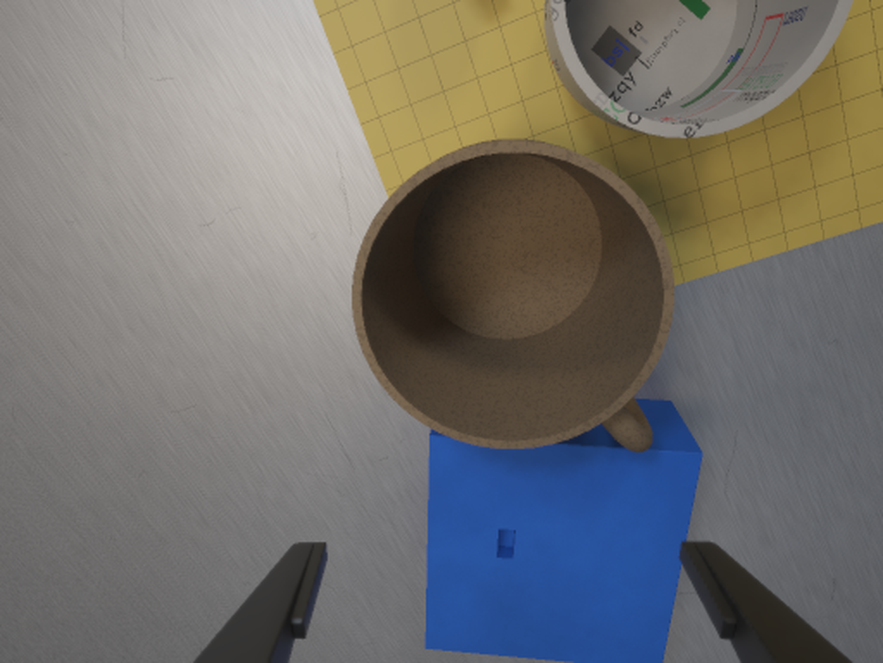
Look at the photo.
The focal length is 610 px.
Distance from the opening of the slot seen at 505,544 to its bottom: 8 millimetres
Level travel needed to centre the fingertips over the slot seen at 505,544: 93 millimetres
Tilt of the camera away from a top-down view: 20 deg
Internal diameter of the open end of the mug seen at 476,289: 92 millimetres
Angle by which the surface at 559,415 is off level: 89 deg
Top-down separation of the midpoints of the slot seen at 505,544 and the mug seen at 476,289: 120 millimetres
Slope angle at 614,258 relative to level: 85 deg
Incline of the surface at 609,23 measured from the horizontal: 0 deg
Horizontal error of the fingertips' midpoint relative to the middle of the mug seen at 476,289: 28 millimetres
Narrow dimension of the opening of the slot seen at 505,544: 7 millimetres
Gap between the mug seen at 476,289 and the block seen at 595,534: 7 millimetres
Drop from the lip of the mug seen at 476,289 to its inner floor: 85 millimetres
